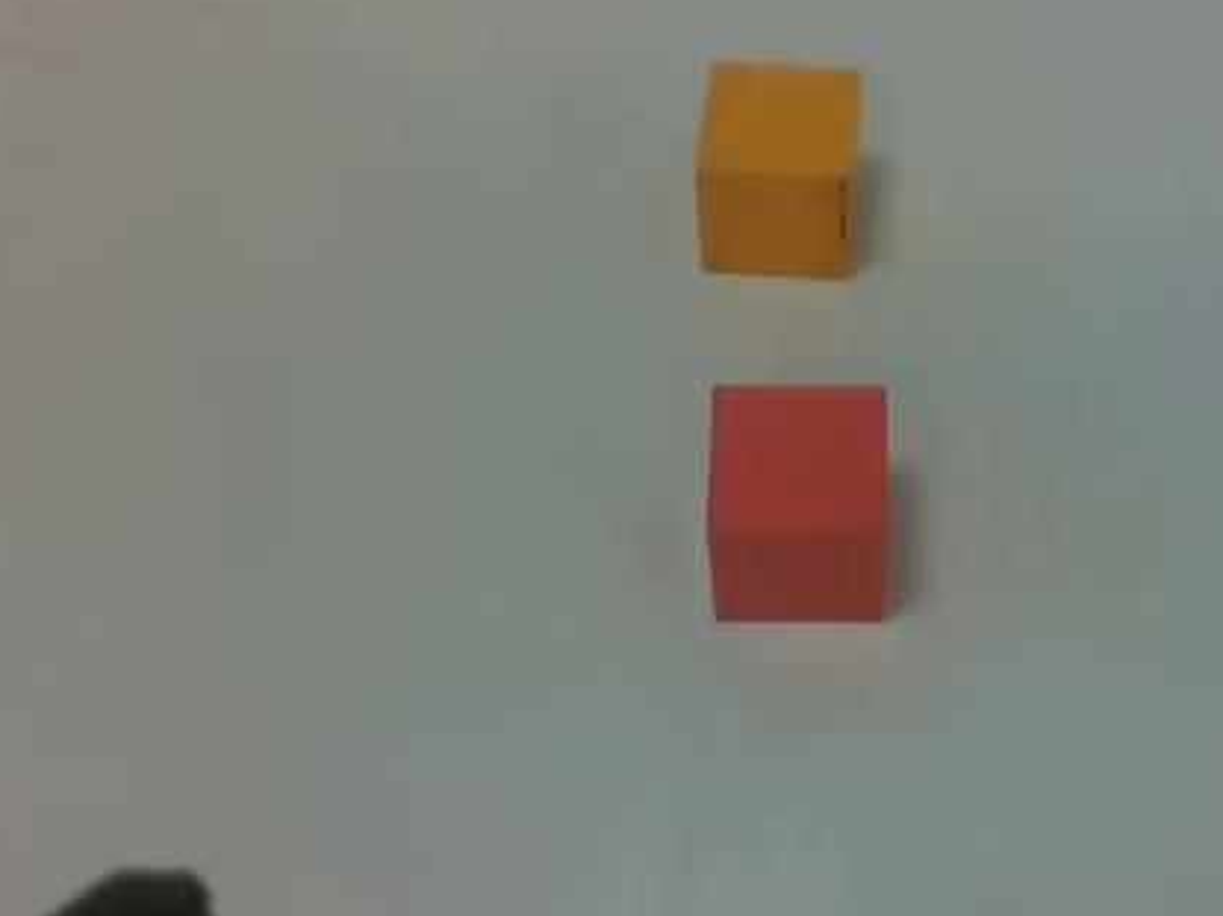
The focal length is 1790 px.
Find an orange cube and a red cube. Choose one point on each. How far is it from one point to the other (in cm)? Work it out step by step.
Orange cube: pixel (776, 157), depth ~ 45.8 cm
Red cube: pixel (797, 452), depth ~ 39.9 cm
Offset in the image plane ~ 7.7 cm
Depth offset = 45.8 - 39.9 = 5.9 cm
Distance = sqrt(offset in the image plane**2 + depth offset**2) = sqrt(7.7**2 + 5.9**2) = 9.7 cm
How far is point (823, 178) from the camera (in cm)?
45.5
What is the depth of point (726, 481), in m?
0.394
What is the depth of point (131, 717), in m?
0.400
